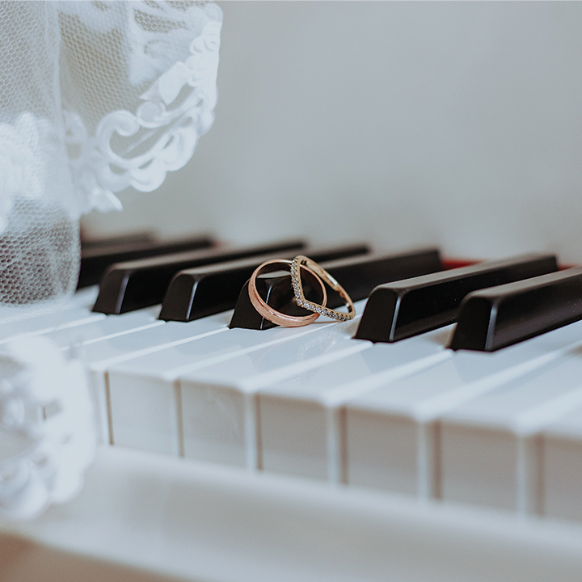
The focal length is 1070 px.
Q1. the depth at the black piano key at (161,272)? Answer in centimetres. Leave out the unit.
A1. 32.5

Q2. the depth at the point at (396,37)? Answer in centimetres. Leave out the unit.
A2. 34.8

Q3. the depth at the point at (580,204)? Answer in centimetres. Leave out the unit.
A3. 31.9

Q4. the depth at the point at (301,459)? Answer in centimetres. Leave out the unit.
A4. 22.6

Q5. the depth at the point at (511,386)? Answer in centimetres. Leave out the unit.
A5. 22.1

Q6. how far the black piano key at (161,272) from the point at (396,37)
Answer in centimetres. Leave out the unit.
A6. 10.9

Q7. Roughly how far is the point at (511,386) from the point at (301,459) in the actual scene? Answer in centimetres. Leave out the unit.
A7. 4.6

